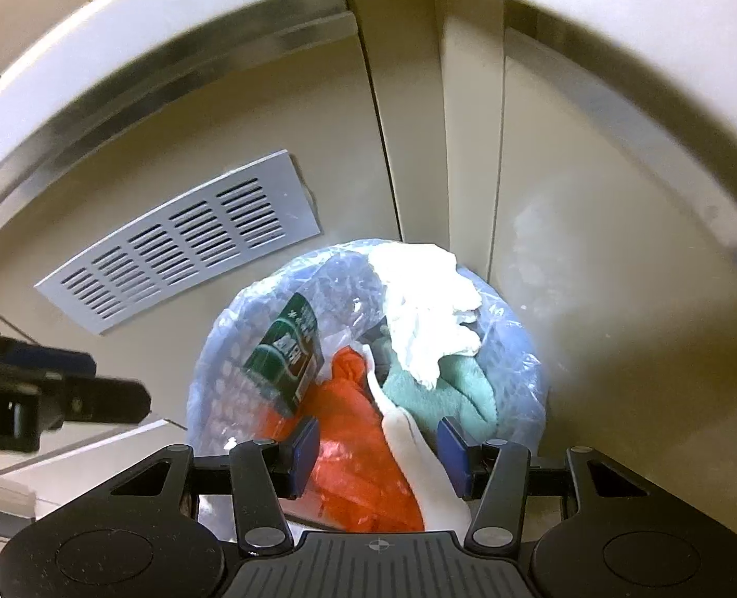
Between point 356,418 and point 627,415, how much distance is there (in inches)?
6.40

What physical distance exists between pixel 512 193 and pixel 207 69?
17.4 cm

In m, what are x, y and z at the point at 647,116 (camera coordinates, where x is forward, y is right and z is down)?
(0.078, 0.076, -0.053)

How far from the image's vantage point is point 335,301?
31.3 centimetres

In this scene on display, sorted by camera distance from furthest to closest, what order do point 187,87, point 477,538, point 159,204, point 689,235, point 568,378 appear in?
point 159,204 → point 568,378 → point 187,87 → point 689,235 → point 477,538

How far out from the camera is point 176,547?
0.05 metres

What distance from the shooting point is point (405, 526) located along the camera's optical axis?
188 millimetres

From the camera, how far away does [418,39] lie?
187mm

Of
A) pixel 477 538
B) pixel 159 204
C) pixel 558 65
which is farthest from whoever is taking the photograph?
pixel 159 204

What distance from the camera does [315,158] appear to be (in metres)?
0.24

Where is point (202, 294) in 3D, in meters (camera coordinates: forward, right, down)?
(0.298, -0.135, -0.005)

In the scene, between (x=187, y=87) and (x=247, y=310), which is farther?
(x=247, y=310)

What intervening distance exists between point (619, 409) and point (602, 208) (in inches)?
3.66

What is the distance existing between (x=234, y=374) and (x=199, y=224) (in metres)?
0.12

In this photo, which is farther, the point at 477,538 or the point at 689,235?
the point at 689,235

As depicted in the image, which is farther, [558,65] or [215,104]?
[215,104]

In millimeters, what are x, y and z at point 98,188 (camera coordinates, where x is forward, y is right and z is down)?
(194, -168, -73)

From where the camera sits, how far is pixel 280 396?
22.6 cm

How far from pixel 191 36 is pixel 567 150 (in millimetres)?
174

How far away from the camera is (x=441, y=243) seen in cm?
33.7

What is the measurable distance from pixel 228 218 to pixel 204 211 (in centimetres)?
1.8

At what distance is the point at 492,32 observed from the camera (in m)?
0.14

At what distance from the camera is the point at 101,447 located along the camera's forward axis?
1.513 ft
